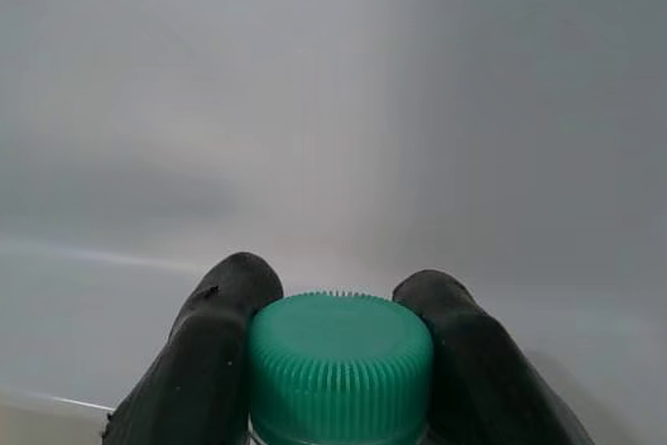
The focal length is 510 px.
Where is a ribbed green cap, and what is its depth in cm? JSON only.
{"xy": [339, 360], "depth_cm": 7.1}
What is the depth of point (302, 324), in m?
0.080
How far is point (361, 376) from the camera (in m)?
0.070
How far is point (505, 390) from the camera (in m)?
0.063
